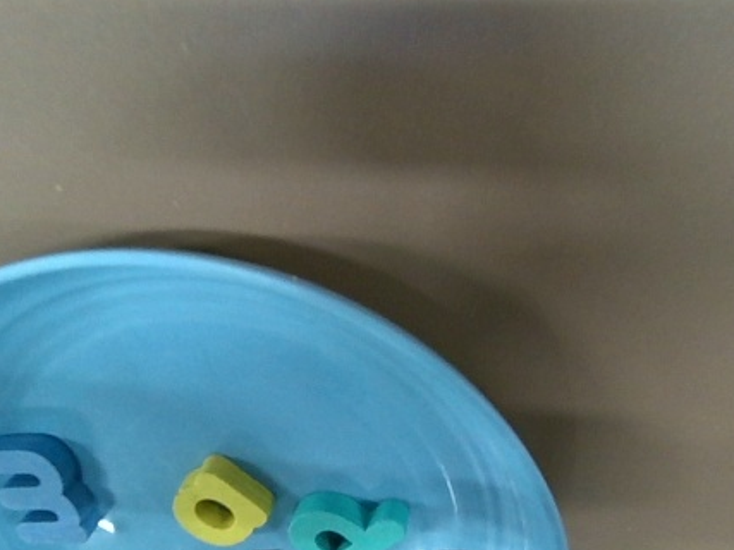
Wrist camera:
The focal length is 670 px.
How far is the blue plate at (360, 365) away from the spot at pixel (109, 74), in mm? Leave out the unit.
86

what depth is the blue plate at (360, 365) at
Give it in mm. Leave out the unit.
164

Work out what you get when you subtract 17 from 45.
Subtracting 17 from 45 gives 28.

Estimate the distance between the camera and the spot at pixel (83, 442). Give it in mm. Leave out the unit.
190

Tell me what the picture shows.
The picture shows part of a blue plate holding blue, yellow and teal letter-shaped pieces on a grey-brown surface.

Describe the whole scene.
A shiny blue plate sits on a plain grey-brown surface, partly cut off by the edges of the photo. On it are three chunky letter-shaped pieces: a blue one, a yellow one and a teal one. The rest of the surface is bare apart from soft shadows.

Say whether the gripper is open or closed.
No gripper is visible.

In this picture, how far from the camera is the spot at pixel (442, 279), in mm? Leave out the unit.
158

